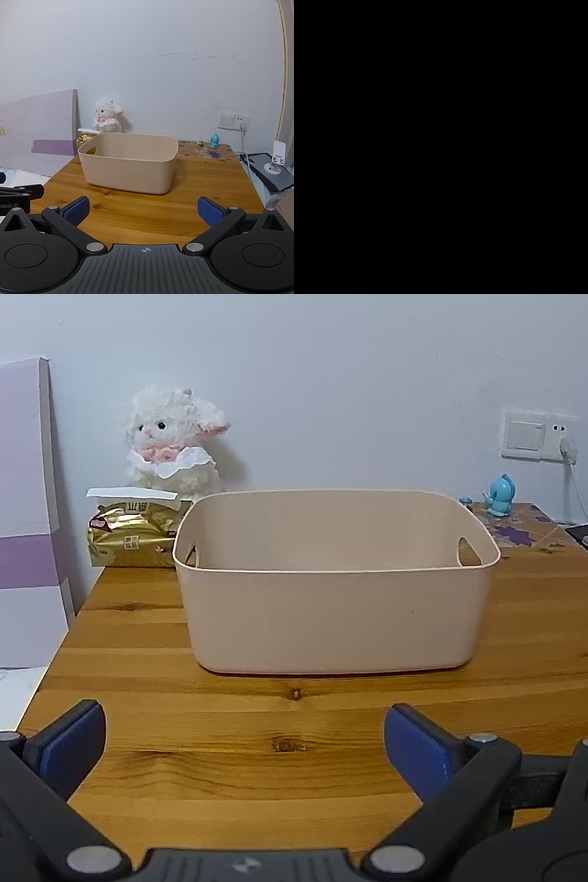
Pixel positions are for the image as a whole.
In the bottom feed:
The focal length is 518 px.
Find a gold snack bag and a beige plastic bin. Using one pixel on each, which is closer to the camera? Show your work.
Gold snack bag: pixel (131, 542), depth ≈ 65.8 cm
Beige plastic bin: pixel (332, 610), depth ≈ 40.6 cm
Depths: 40.6 < 65.8
Closer: beige plastic bin
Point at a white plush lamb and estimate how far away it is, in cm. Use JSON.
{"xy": [172, 445], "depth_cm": 71.4}
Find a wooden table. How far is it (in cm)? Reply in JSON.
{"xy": [339, 746], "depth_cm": 38.6}
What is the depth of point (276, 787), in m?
0.35
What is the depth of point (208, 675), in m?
0.47
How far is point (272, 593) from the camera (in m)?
0.40
